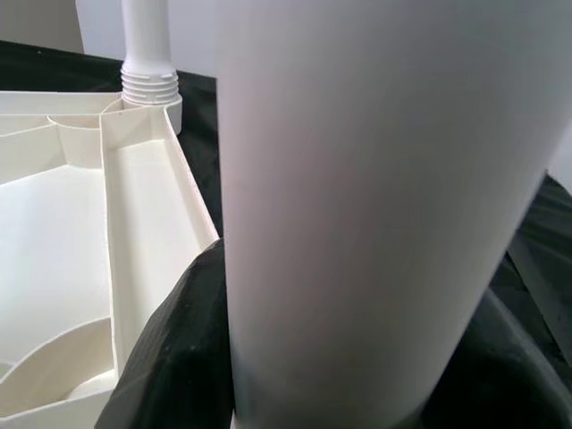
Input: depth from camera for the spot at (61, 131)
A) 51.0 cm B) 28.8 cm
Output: B
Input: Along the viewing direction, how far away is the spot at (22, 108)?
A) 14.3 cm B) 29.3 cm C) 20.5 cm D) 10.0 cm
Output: B
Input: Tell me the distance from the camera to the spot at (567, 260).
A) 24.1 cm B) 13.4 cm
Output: A
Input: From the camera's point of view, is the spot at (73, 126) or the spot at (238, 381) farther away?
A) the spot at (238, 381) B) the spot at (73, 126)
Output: B
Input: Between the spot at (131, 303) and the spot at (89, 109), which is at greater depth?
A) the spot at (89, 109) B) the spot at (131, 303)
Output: A
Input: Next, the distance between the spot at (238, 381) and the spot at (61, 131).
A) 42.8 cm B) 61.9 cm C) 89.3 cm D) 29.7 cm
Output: D
